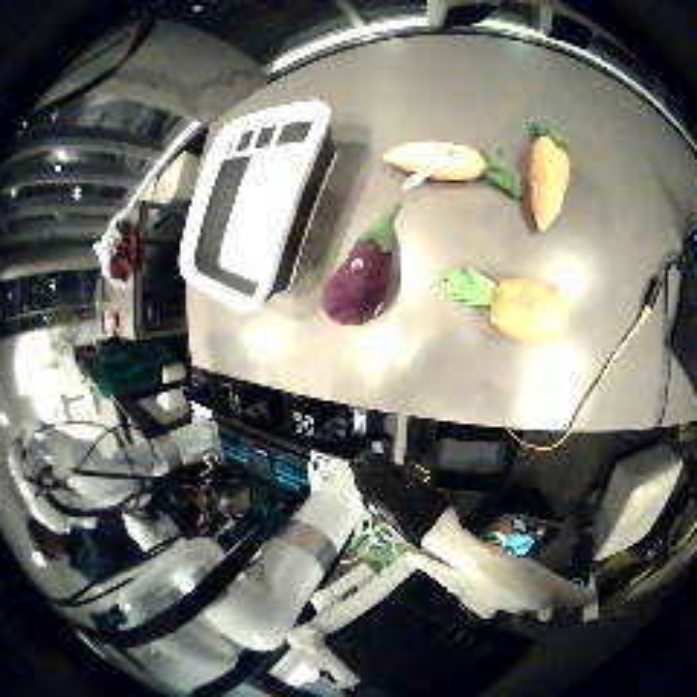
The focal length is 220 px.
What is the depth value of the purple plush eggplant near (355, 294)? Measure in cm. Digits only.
29.6

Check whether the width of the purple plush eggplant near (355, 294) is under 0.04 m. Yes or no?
No

